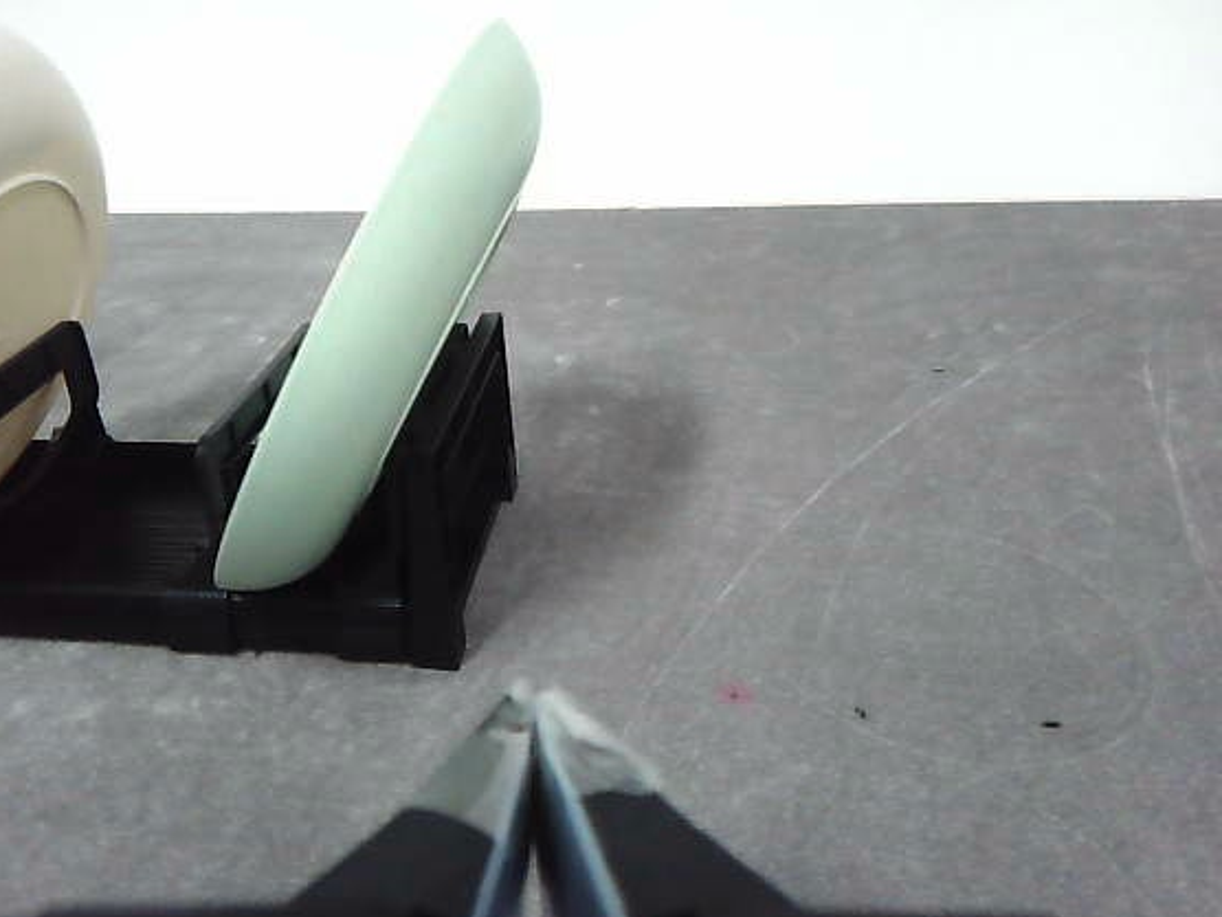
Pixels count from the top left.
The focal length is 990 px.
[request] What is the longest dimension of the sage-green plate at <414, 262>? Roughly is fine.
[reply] 17cm.
